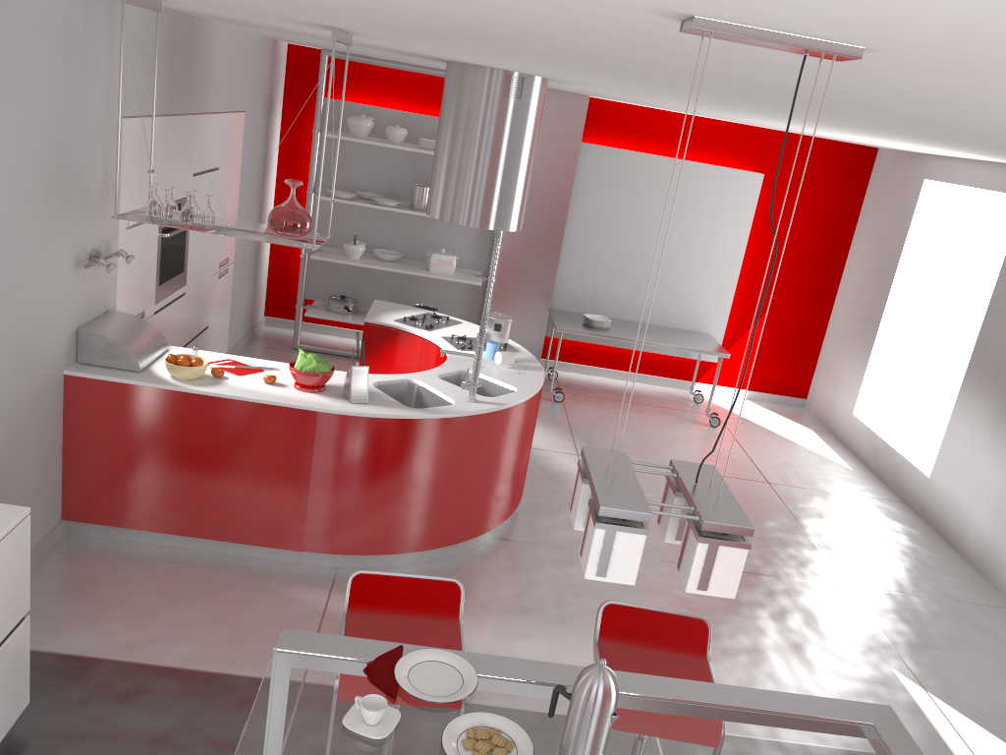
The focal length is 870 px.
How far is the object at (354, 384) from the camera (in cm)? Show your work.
Opposite edges: (356, 365), (355, 403)
Physical size ≈ 19.0 cm
Size in pixels = sqrt((356 - 355)^2 + (403 - 365)^2) = 38 px
Distance from the camera = focal length * physical size / size in pixels = 870 * 19.0 / 38 = 435.0 cm
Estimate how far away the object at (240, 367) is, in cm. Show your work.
Opposite edges: (209, 365), (280, 370)
Physical size ≈ 37.5 cm
Size in pixels = sqrt((280 - 209)^2 + (370 - 365)^2) = 71 px
Distance from the camera = focal length * physical size / size in pixels = 870 * 37.5 / 71 = 459.5 cm
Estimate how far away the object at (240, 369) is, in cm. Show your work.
Opposite edges: (212, 370), (264, 369)
Physical size ≈ 26.8 cm
Size in pixels = sqrt((264 - 212)^2 + (370 - 369)^2) = 52 px
Distance from the camera = focal length * physical size / size in pixels = 870 * 26.8 / 52 = 448.4 cm
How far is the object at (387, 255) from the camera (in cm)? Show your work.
Opposite edges: (372, 251), (402, 256)
Physical size ≈ 27.1 cm
Size in pixels = sqrt((402 - 372)^2 + (256 - 251)^2) = 30 px
Distance from the camera = focal length * physical size / size in pixels = 870 * 27.1 / 30 = 785.9 cm
